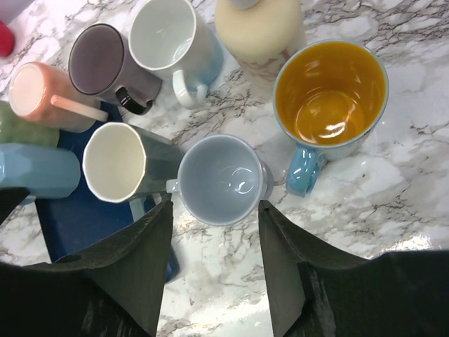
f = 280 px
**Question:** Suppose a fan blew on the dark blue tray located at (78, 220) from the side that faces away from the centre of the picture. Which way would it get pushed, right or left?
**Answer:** Right

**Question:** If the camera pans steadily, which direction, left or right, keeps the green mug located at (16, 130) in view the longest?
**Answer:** Left

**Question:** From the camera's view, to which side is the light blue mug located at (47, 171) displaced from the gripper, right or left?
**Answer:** Left

